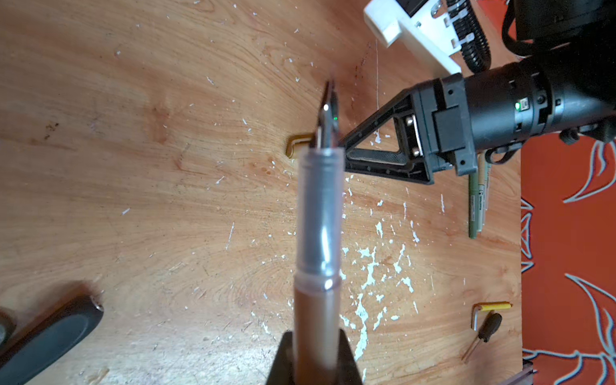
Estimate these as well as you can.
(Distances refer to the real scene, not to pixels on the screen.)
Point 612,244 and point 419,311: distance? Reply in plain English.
I get 21.7 inches.

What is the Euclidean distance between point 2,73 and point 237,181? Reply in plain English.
~5.8 inches

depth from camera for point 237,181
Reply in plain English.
Maybe 9.0 inches.

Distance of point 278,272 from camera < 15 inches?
yes

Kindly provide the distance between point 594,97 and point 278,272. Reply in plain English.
~10.4 inches

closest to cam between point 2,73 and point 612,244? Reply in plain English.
point 2,73

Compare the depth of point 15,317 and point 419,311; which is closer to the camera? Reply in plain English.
It looks like point 15,317 is nearer.

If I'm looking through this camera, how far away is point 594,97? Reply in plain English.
Its depth is about 7.2 inches.

